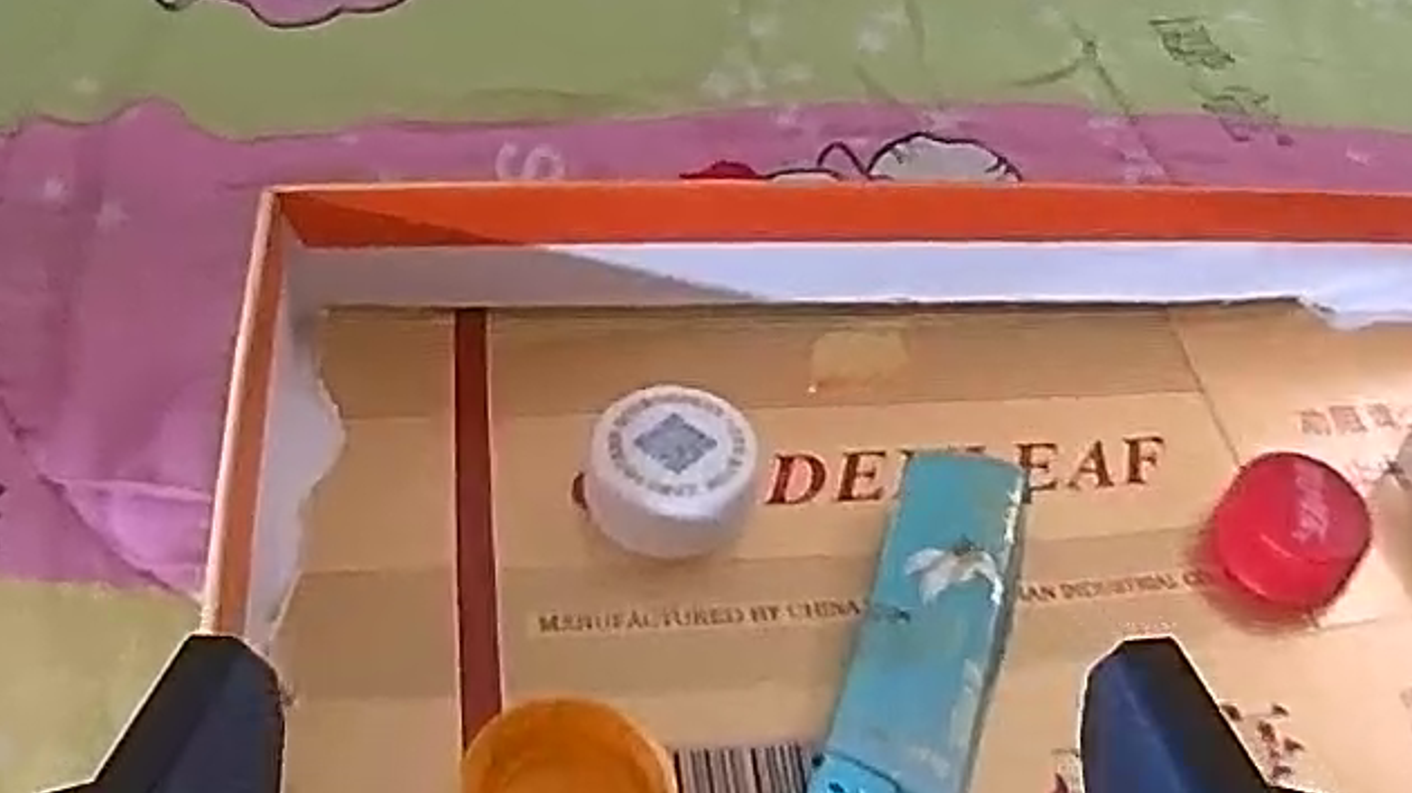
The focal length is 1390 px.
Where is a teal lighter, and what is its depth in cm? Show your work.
Pixel: (922, 688)
Edge pixels: (847, 658), (986, 700)
Apparent size = sqrt((986 - 847)**2 + (700 - 658)**2) = 145 px
Physical size ~ 2.2 cm
Depth = focal length * physical size / apparent size = 1390 * 2.2 / 145 = 21.1 cm
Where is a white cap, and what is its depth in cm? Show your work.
Pixel: (669, 469)
Edge pixels: (586, 456), (760, 491)
Apparent size = sqrt((760 - 586)**2 + (491 - 456)**2) = 177 px
Physical size ~ 3.0 cm
Depth = focal length * physical size / apparent size = 1390 * 3.0 / 177 = 23.6 cm
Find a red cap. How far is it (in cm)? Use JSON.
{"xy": [1292, 532], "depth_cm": 23.2}
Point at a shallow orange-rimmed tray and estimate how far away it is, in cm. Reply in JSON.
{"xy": [249, 464], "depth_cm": 20.8}
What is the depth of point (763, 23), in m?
0.36
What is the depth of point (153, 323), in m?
0.26
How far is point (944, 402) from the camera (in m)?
0.27
